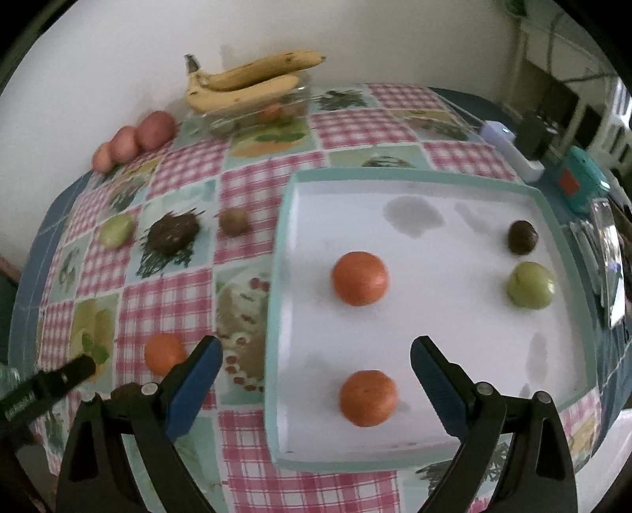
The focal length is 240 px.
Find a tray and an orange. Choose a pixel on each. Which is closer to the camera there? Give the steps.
Tray: pixel (448, 273), depth ≈ 18.3 cm
Orange: pixel (358, 276), depth ≈ 15.5 cm
Depths: 15.5 < 18.3
Closer to the camera: orange
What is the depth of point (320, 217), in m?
0.219
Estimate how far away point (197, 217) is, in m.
0.241
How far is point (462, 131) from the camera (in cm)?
27.2
